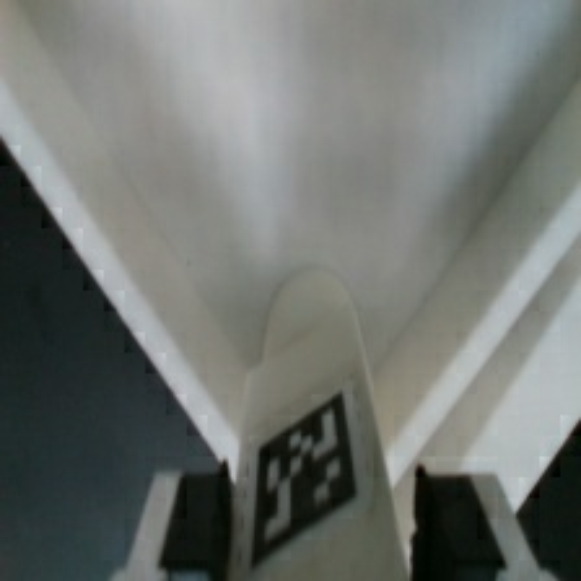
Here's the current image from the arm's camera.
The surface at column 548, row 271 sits 0.108 metres from the camera.
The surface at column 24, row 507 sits 0.154 metres from the camera.
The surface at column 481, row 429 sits 0.118 metres from the camera.
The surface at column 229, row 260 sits 0.133 metres from the camera.
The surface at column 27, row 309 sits 0.138 metres from the camera.
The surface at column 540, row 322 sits 0.111 metres from the camera.
